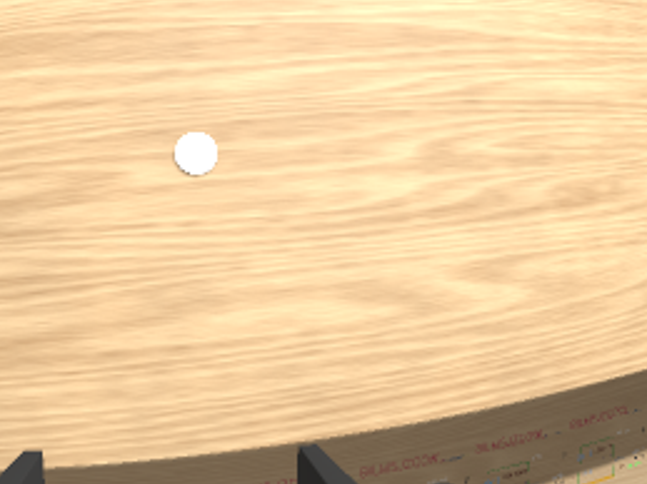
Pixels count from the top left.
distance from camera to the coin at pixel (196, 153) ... 35.8 cm.
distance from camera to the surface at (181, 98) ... 35.9 cm.
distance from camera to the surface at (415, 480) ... 104.2 cm.
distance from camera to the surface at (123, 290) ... 34.5 cm.
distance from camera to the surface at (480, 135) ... 41.1 cm.
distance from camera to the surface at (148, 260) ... 35.0 cm.
